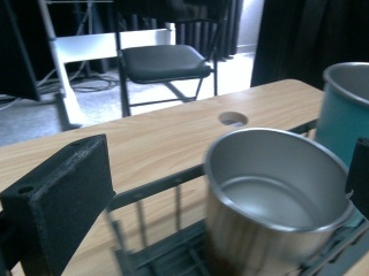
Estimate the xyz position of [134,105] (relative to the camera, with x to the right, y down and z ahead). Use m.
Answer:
(-0.275, -0.183, 1.421)

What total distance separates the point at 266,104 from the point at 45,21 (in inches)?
56.42

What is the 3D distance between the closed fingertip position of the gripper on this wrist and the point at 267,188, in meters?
0.08

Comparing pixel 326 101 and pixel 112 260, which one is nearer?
pixel 326 101

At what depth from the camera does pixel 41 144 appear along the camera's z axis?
0.36 meters

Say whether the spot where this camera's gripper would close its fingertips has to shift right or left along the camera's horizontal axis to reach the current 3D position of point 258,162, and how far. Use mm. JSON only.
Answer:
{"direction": "right", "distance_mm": 33}

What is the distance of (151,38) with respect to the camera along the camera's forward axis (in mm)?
1769

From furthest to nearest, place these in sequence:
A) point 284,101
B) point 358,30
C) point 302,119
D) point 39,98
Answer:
1. point 39,98
2. point 358,30
3. point 284,101
4. point 302,119

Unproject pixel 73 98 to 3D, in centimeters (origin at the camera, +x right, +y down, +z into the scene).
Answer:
(-71.7, -25.8, 168.4)

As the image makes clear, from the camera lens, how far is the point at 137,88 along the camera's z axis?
1872 mm

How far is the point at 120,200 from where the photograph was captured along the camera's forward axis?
0.475 ft

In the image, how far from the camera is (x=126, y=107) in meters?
1.10

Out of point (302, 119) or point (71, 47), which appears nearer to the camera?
point (302, 119)

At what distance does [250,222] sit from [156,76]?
97.8 cm

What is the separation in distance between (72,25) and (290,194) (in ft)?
6.39

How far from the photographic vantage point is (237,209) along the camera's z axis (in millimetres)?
107

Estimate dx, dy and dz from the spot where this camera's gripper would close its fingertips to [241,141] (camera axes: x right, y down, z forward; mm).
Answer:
(18, -5, 49)

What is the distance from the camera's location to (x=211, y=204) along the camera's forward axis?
4.95 inches

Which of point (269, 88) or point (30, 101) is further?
point (30, 101)

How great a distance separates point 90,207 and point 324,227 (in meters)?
0.09

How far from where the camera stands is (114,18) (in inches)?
35.18

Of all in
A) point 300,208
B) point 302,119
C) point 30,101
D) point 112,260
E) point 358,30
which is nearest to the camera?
point 300,208

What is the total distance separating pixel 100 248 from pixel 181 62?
986 mm

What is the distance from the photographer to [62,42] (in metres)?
1.52

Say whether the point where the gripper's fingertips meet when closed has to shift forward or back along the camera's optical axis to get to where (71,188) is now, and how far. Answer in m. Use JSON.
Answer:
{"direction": "back", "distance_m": 0.041}

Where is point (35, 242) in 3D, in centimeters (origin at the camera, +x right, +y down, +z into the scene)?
(-3.5, 2.4, 6.1)

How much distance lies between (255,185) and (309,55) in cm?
154.8
